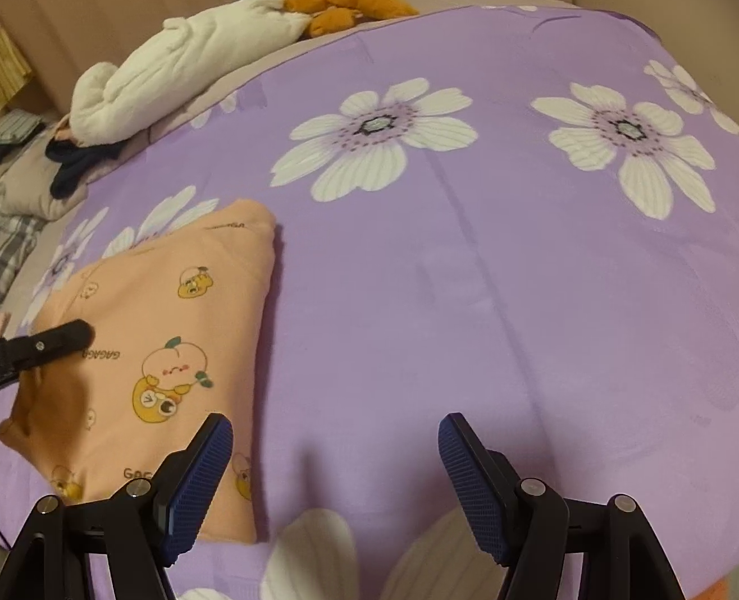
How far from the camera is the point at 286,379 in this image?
194 mm

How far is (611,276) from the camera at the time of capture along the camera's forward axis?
18.1 centimetres

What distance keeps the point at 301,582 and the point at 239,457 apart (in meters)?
0.072

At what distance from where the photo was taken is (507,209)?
0.233 m

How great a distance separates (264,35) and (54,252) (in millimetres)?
627

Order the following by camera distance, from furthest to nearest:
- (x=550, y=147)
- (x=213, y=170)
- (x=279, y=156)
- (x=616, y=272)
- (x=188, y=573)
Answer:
(x=213, y=170) → (x=279, y=156) → (x=550, y=147) → (x=616, y=272) → (x=188, y=573)

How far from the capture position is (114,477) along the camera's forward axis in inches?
4.99

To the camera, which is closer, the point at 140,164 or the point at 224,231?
the point at 224,231

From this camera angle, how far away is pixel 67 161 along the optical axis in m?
0.534

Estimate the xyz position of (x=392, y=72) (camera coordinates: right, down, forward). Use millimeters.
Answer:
(42, -348, 446)

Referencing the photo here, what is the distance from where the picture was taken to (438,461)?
147 millimetres

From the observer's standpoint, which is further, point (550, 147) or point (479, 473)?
point (550, 147)

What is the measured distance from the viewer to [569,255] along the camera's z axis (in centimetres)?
19.8

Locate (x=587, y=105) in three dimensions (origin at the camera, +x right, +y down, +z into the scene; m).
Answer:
(0.263, -0.235, 0.304)

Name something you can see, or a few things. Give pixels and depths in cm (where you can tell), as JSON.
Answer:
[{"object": "orange soft toy", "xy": [340, 5]}, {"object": "white plush blanket", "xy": [182, 66], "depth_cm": 46.8}]

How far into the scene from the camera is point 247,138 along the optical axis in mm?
447

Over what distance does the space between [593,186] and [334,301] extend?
22.6 cm

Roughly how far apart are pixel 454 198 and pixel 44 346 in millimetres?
293
